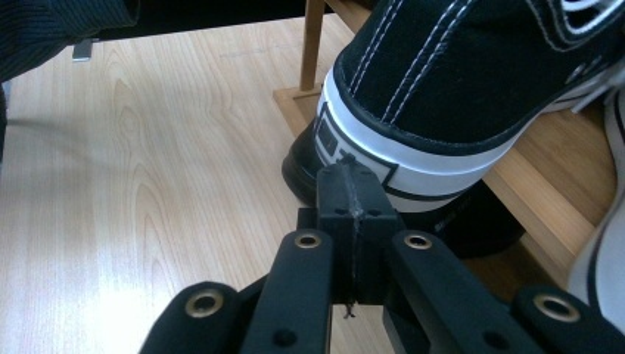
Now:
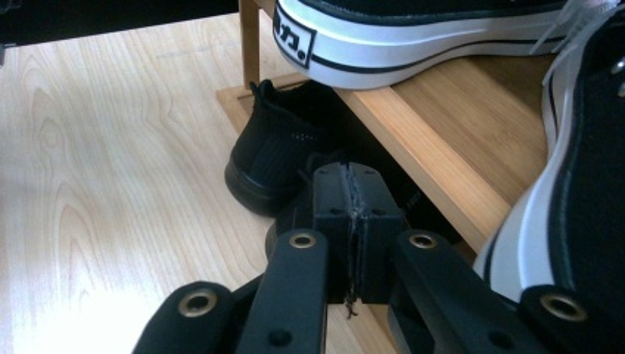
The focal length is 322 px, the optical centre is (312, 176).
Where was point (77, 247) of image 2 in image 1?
[150, 221]
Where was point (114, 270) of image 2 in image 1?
[181, 245]
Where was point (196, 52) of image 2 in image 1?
[255, 53]
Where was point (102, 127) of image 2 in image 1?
[172, 117]
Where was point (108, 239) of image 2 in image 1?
[176, 217]
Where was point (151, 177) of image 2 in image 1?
[213, 165]
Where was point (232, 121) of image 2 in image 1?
[287, 119]
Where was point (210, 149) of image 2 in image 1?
[266, 144]
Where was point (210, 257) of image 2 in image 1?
[264, 242]
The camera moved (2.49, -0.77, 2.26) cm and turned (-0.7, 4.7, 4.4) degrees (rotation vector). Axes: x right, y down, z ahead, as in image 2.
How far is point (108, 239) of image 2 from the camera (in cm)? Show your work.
Match in image 1: (176, 217)
Lens distortion: small
Corrected for the turn = (176, 217) rotated by (0.7, -4.7, -4.4) degrees = (148, 226)
Parallax in x = 148 - 108 = 40 px
Pixels from centre = 148 - 312 = -164 px
Depth = (focal length * move right - pixels from centre * move ahead) / parallax = (322 * 2.49 - (-164) * 2.26) / 40 = (801.78 - (-370.64)) / 40 = 1172.42 / 40 = 29.3 cm
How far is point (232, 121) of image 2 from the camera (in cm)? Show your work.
Match in image 1: (287, 119)
Lens distortion: small
Corrected for the turn = (287, 119) rotated by (0.7, -4.7, -4.4) degrees = (256, 117)
Parallax in x = 256 - 232 = 24 px
Pixels from centre = 256 - 312 = -56 px
Depth = (focal length * move right - pixels from centre * move ahead) / parallax = (322 * 2.49 - (-56) * 2.26) / 24 = (801.78 - (-126.56)) / 24 = 928.34 / 24 = 38.7 cm
